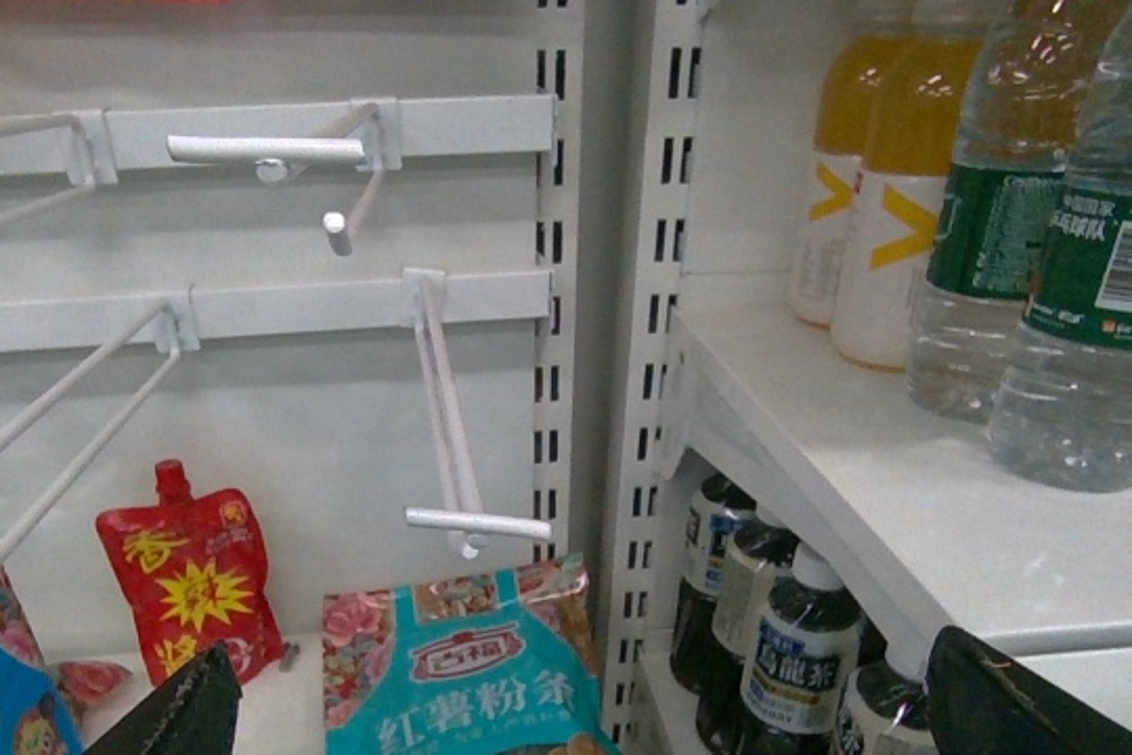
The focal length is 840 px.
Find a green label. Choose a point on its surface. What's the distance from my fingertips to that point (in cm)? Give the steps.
Where the fingertips would meet: at (574, 686), depth ≈ 10.0 cm
Green label: at (996, 210), depth ≈ 35.8 cm
Forward = object depth − fingertip depth = 35.8 − 10.0 = 25.8 cm
Right of the fingertips ≈ 20.5 cm
Down from the fingertips ≈ -14.7 cm
Distance = √(forward² + right² + down²) = √(25.8² + 20.5² + (-14.7)²) = 36.1 cm
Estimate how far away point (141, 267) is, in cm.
49.0
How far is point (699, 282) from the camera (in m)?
0.554
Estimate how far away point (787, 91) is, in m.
0.498
